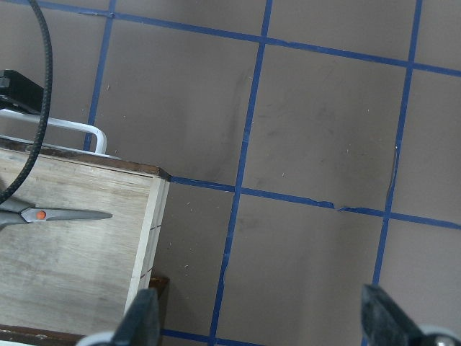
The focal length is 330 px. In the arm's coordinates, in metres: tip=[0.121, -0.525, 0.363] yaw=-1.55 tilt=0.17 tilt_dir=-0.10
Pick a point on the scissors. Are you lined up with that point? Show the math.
Scissors: at (16, 212)
Going straight down, the gripper lands at: (237, 226)
Offset right in the picture ≈ -0.264 m
Offset up in the picture ≈ 0.035 m
Picture right, in the arm's axes = (cos(yaw), sin(yaw)) = (cos(-1.55), sin(-1.55)) = (0.021, -1.000)
Picture up, in the arm's axes = (-sin(yaw), cos(yaw)) = (1.000, 0.021)
Move = offset right * picture right + offset up * picture up = -0.264 * (0.021, -1.000) + 0.035 * (1.000, 0.021) = (0.029, 0.265) m
New position = tip + move = (0.121, -0.525) + (0.029, 0.265) = (0.150, -0.260) m
Length of the move = sqrt(0.029^2 + 0.265^2) = 0.267 m
Lined up (within 0.02 m)? 0.267 >= 0.02, so no
